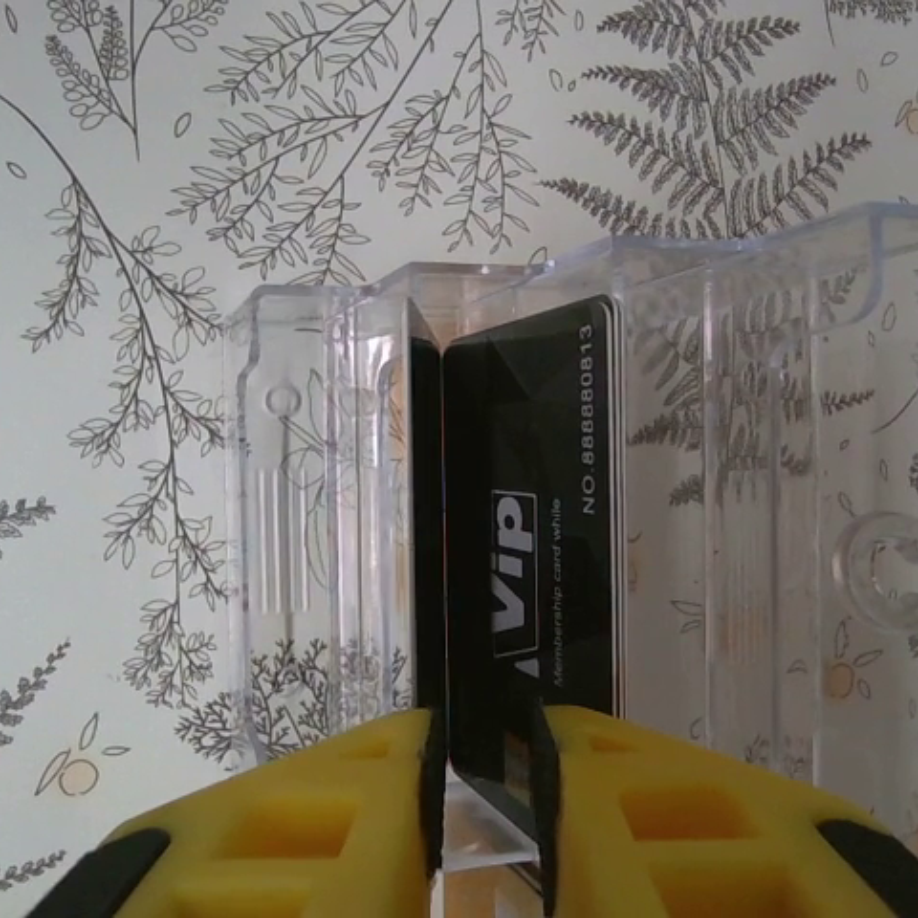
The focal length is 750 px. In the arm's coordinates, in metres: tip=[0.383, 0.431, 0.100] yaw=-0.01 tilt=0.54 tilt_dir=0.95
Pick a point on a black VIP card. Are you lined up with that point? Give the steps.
Black VIP card: pixel (524, 555)
Spot straight below the gripper: (411, 659)
Gap right in the image ≈ 0.015 m
Gap up in the image ≈ 0.020 m
Image right, in the arm's axes = (cos(yaw), sin(yaw)) = (cos(-0.01), sin(-0.01)) = (1.000, -0.010)
Image up, in the arm's axes = (-sin(yaw), cos(yaw)) = (0.010, 1.000)
Move = gap right * image right + gap up * image up = 0.015 * (1.000, -0.010) + 0.020 * (0.010, 1.000) = (0.015, 0.020) m
New position = tip + move = (0.383, 0.431) + (0.015, 0.020) = (0.398, 0.451) m
Length of the move = sqrt(0.015^2 + 0.020^2) = 0.025 m
Lined up (within 0.02 m)? 0.025 >= 0.02, so no
